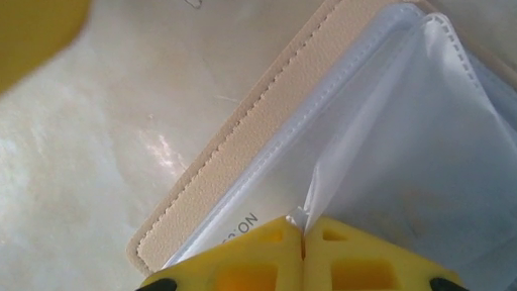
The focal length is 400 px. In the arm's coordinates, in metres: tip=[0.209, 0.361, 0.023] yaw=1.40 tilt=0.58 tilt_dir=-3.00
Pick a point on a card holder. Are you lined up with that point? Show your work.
Card holder: at (248, 128)
Going straight down, the gripper lands at: (310, 223)
Gap right in the picture ≈ -0.017 m
Gap up in the picture ≈ 0.026 m
Picture right, in the arm's axes = (cos(yaw), sin(yaw)) = (cos(1.40), sin(1.40)) = (0.170, 0.985)
Picture up, in the arm's axes = (-sin(yaw), cos(yaw)) = (-0.985, 0.170)
Move = gap right × picture right + gap up × picture up = -0.017 × (0.170, 0.985) + 0.026 × (-0.985, 0.170) = (-0.028, -0.012) m
Goal = tip + move = (0.209, 0.361) + (-0.028, -0.012) = (0.181, 0.349) m
Distance to move = √((-0.028)² + (-0.012)²) = 0.030 m
Lined up (within 0.02 m)? 0.030 ≥ 0.02, so no
